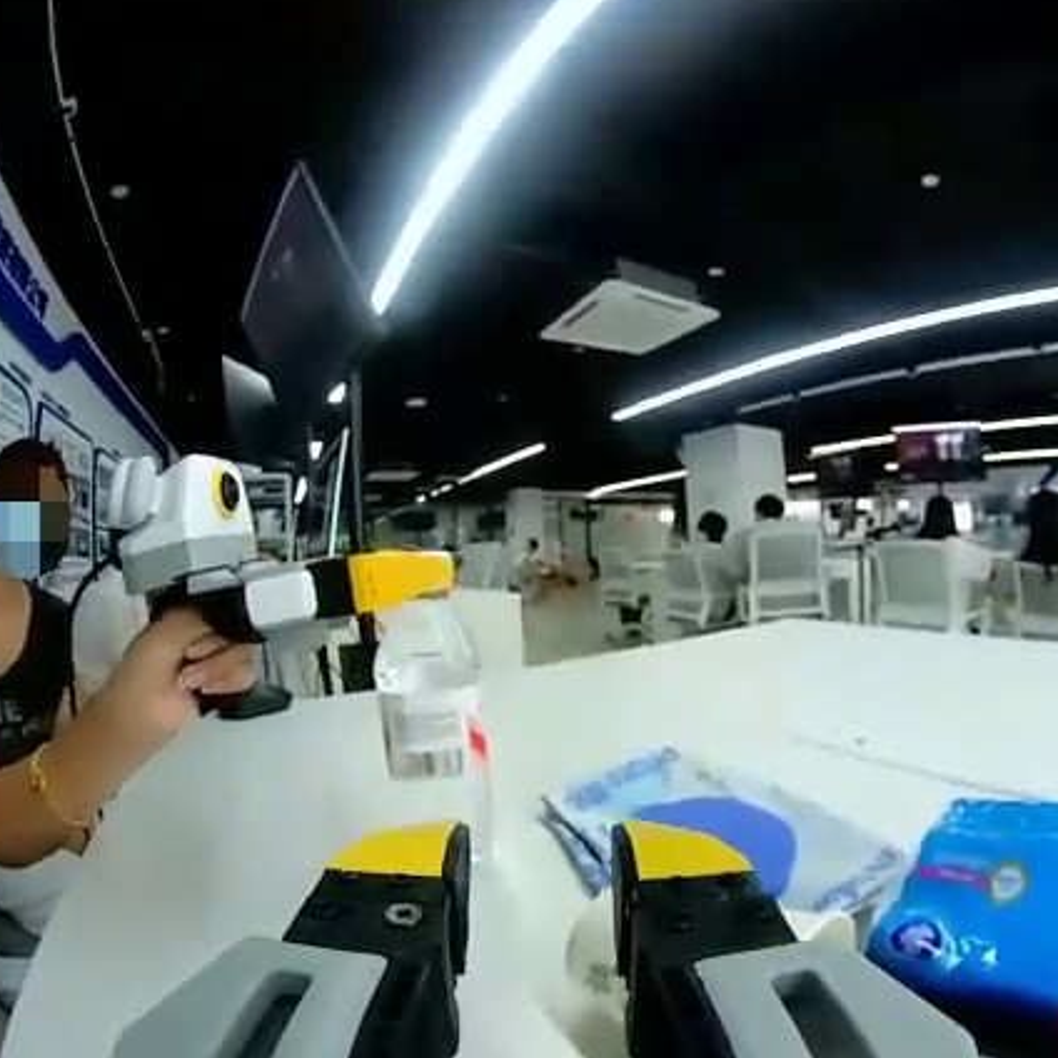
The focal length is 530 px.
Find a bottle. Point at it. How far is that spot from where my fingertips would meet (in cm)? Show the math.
Where the fingertips would meet: pixel (573, 806), depth: about 12.8 cm
Bottle: pixel (427, 674), depth: about 25.1 cm
Ahead = object depth - fingertip depth = 25.1 - 12.8 = 12.3 cm
Right of the fingertips: about -6.0 cm
Down from the fingertips: about -1.4 cm
Straight-line distance = sqrt(ahead^2 + right^2 + down^2) = sqrt(12.3^2 + (-6.0)^2 + (-1.4)^2) = 13.8 cm
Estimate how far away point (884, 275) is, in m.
2.55
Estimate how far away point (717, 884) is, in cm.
8.0
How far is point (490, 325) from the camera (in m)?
3.70
